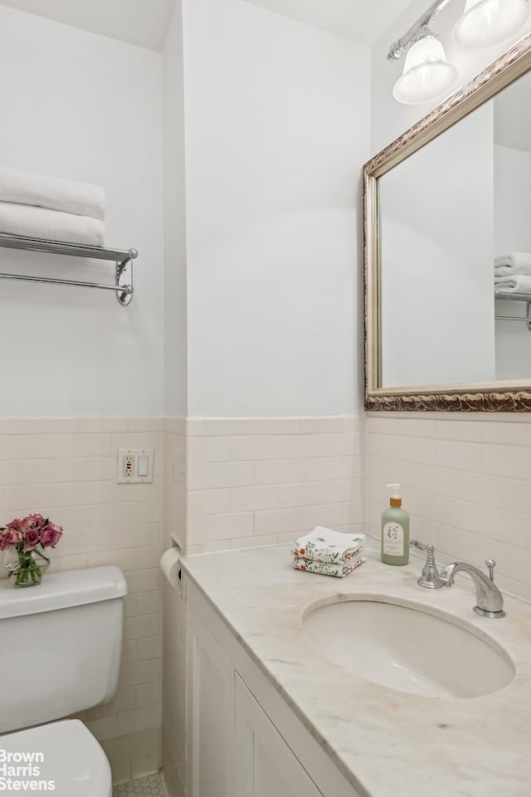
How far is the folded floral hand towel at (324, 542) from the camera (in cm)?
122.2
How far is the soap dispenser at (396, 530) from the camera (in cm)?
125.6
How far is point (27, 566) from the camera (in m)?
1.35
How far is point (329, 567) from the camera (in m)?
1.20
